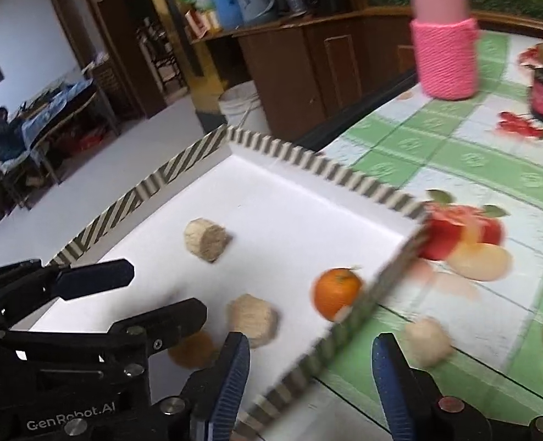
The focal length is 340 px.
Query: Quick one: depth of the point at <338, 181>?
Result: Approximately 24.7 centimetres.
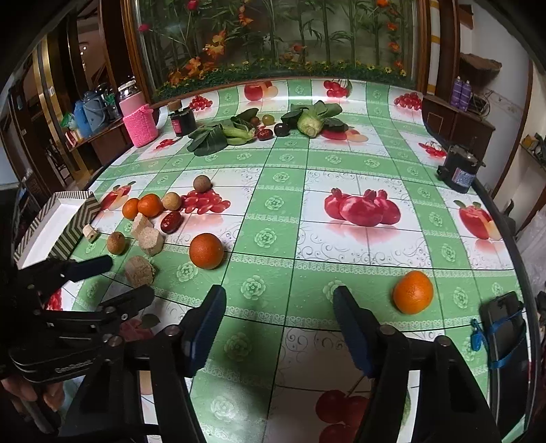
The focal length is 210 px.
Query: Quick one: depth of the point at <317, 60>?
Result: Approximately 88.0 centimetres.
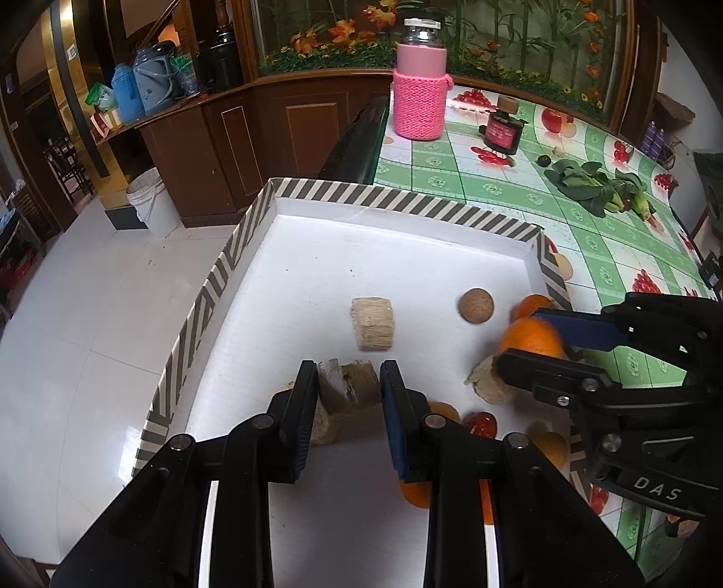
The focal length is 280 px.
Query: Quick one: depth of the point at <161, 365>?
Result: Approximately 93.1 centimetres.
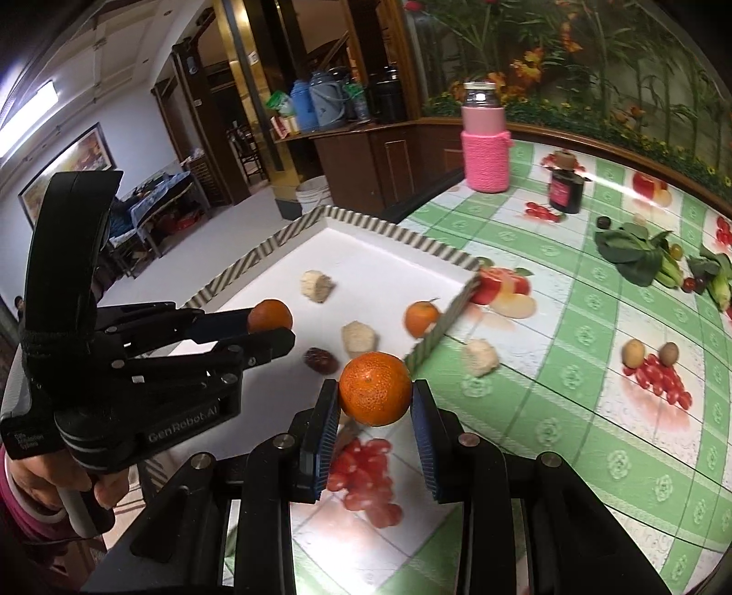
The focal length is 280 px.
Query: Quick one: depth of the point at <563, 210>?
Result: Approximately 33.4 centimetres.
